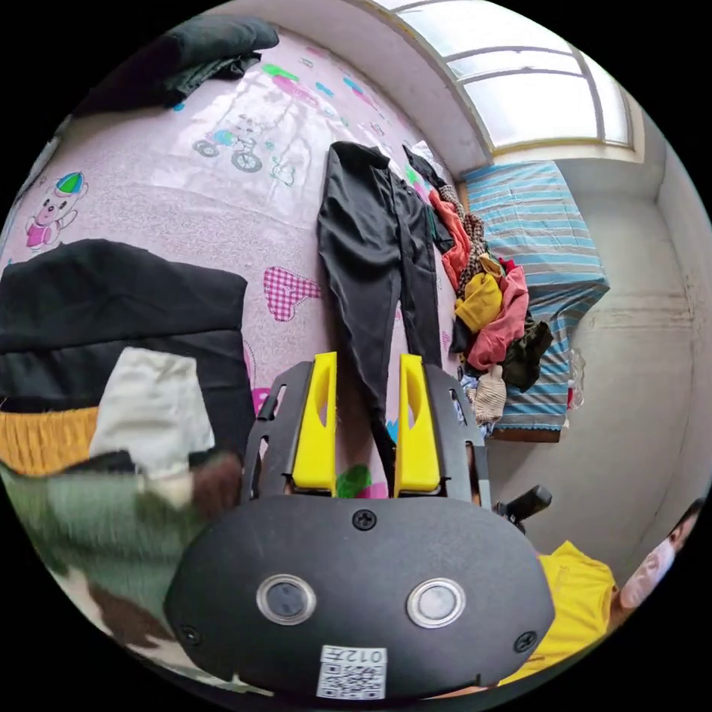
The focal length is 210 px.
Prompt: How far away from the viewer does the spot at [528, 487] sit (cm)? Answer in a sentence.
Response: The camera sees the spot at [528, 487] at a depth of 147.2 cm.

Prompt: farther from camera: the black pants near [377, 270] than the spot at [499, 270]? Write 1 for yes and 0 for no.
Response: 0

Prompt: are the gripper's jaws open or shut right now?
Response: The jaws are open, with a clear gap between them.

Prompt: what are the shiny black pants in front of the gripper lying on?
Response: a pink cartoon-print sheet

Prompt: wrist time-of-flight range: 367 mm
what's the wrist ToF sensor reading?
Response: The wrist time-of-flight sensor reads 367 mm.

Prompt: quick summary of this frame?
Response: A fisheye view past a gripper with yellow fingers shows black pants and other clothes on a pink cartoon-print sheet, with a heap of colorful clothes and a window beyond.

